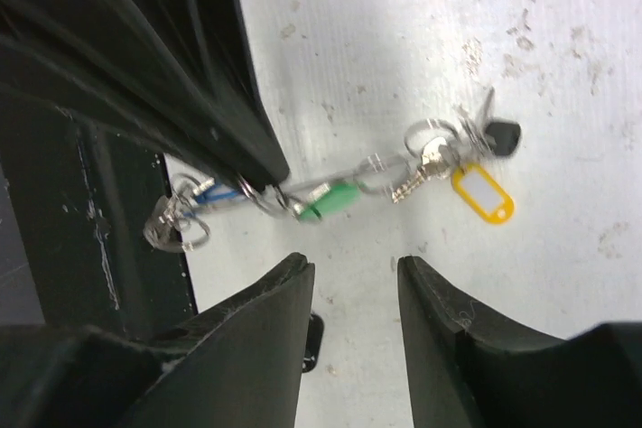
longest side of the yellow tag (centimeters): 4.6
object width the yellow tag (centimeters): 2.2
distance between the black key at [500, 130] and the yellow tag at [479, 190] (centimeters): 4.1
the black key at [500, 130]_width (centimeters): 2.1
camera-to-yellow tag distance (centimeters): 26.2
